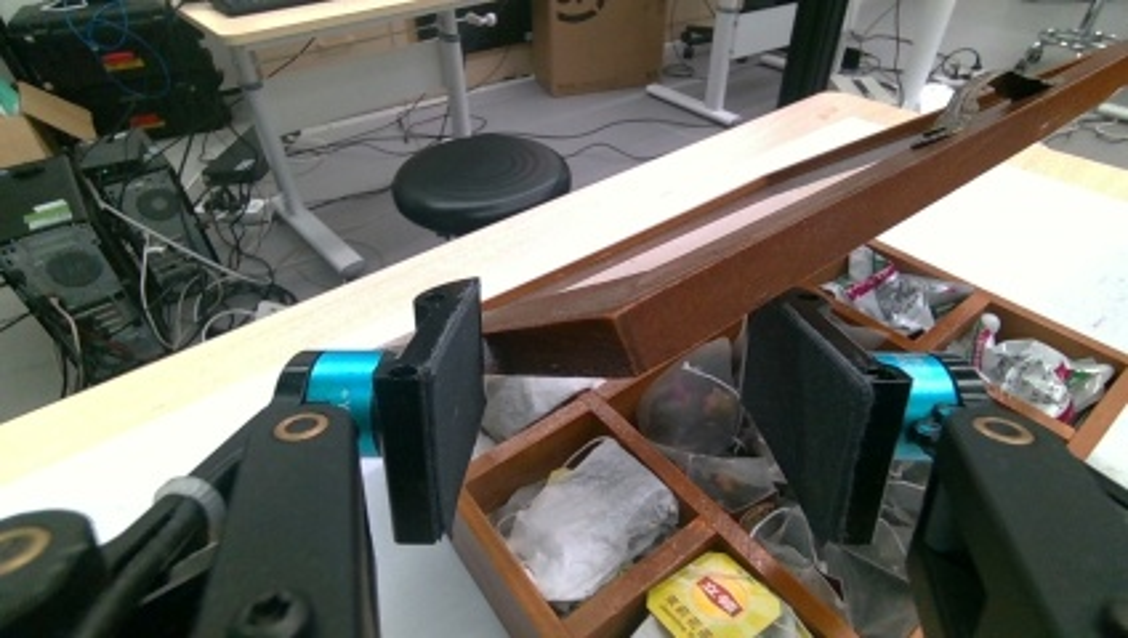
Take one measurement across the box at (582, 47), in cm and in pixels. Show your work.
Actual span: about 56.6 cm
Edge pixels: (533, 47), (661, 47)
Apparent span = 661 - 533 = 128 px
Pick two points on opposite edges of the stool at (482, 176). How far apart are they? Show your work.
Actual span: about 30.0 cm
Edge pixels: (401, 209), (552, 149)
Apparent span = sqrt((552 - 401)^2 + (209 - 149)^2) = 162 px
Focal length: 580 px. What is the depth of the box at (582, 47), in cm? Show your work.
Distance from the camera = focal length * actual span / apparent span = 580 * 56.6 / 128 = 256.5 cm
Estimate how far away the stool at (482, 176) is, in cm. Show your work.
Distance from the camera = focal length * actual span / apparent span = 580 * 30.0 / 162 = 107.4 cm
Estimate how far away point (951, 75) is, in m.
2.514
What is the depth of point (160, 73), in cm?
217.1
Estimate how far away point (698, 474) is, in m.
0.203
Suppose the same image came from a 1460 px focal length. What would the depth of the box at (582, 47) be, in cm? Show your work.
Distance from the camera = focal length * actual span / apparent span = 1460 * 56.6 / 128 = 645.6 cm
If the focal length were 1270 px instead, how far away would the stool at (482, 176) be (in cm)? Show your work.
Distance from the camera = focal length * actual span / apparent span = 1270 * 30.0 / 162 = 235.2 cm
